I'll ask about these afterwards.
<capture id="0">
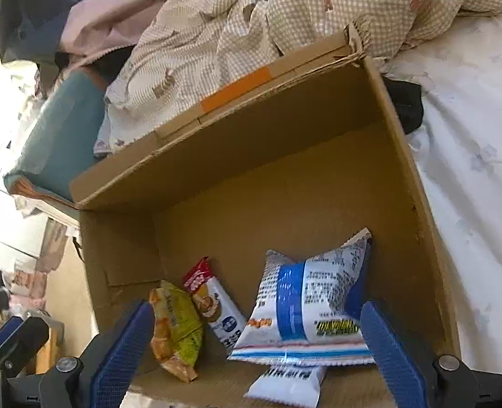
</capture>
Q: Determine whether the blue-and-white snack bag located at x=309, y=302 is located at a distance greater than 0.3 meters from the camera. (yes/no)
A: no
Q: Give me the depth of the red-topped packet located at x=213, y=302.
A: 0.279 meters
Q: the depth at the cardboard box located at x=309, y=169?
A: 0.259 meters
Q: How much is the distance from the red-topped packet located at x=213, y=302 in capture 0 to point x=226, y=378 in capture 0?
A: 0.080 meters
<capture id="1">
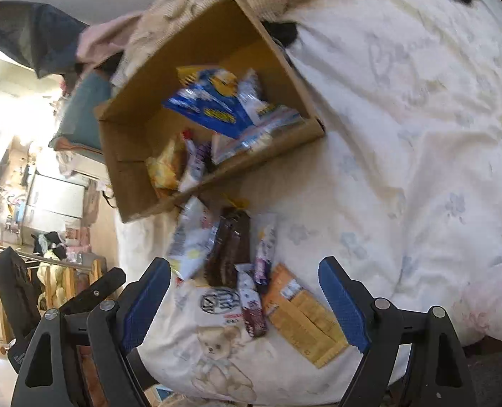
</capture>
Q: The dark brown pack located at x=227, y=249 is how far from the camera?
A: 0.234 meters
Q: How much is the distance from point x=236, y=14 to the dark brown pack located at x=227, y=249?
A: 0.282 meters
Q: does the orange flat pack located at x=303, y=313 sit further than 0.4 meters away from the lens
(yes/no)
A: no
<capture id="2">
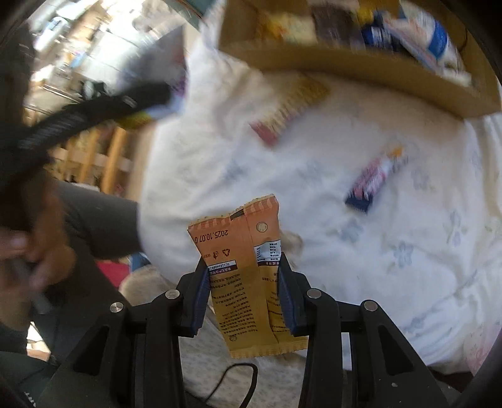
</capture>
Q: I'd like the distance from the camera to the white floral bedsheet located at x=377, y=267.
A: 0.132 meters
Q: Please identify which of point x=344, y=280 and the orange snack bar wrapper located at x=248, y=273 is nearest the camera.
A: the orange snack bar wrapper located at x=248, y=273
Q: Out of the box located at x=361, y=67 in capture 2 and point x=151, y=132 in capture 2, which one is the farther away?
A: point x=151, y=132 in capture 2
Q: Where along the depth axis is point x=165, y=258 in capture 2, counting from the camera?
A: 0.259 meters
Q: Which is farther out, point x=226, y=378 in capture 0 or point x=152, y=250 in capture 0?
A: point x=152, y=250 in capture 0
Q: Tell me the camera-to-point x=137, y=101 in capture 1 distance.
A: 0.289 meters
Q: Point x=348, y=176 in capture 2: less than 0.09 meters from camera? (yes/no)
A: no
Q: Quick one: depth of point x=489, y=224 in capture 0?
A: 0.186 meters
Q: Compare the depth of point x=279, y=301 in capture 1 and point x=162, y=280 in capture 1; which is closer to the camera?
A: point x=162, y=280 in capture 1
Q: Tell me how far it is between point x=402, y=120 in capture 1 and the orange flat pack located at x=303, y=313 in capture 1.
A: 0.222 meters
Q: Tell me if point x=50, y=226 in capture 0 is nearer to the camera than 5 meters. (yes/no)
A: yes
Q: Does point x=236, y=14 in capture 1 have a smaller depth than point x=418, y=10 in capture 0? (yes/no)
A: yes
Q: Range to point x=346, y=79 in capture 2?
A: 0.161 meters
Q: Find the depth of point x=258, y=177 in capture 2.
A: 0.201 meters
